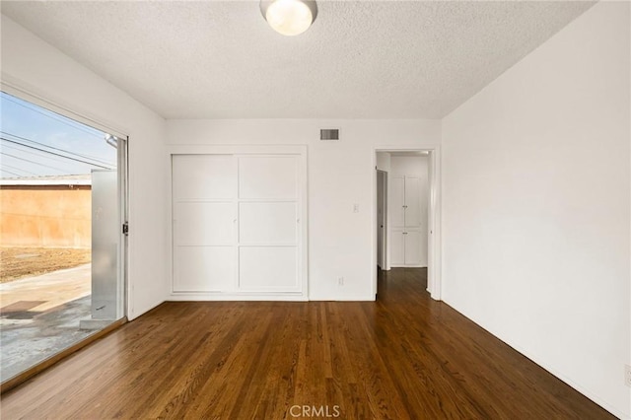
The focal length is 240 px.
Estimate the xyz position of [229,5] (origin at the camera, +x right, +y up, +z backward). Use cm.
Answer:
(-56, 132, -153)

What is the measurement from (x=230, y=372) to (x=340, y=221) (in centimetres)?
217

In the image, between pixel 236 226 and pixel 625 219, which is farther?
pixel 236 226

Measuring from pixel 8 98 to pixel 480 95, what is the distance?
416cm

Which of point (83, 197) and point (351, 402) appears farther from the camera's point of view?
point (83, 197)

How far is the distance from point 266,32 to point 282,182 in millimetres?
1926

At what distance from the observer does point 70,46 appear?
193 centimetres

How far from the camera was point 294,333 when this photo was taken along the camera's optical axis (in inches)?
96.7

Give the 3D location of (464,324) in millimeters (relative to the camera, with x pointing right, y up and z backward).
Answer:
(1672, -1286, -2650)

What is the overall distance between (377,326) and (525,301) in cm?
136

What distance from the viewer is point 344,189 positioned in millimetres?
3410

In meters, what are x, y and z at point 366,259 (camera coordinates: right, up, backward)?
(0.73, -0.72, -3.40)

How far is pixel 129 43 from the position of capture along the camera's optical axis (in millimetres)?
1888

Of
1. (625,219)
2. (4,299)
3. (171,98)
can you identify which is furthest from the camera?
(171,98)

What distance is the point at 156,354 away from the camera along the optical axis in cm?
212

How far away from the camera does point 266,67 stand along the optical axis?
2191 mm

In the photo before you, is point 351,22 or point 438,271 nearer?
point 351,22

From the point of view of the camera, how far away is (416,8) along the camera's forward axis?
1.54 meters

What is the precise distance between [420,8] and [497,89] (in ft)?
4.64

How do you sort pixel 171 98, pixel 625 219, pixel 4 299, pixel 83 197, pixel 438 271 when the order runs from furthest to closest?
pixel 438 271, pixel 171 98, pixel 83 197, pixel 4 299, pixel 625 219

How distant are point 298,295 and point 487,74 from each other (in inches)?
133

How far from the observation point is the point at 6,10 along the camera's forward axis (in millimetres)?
1577

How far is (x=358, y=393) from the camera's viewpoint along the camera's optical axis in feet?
5.35
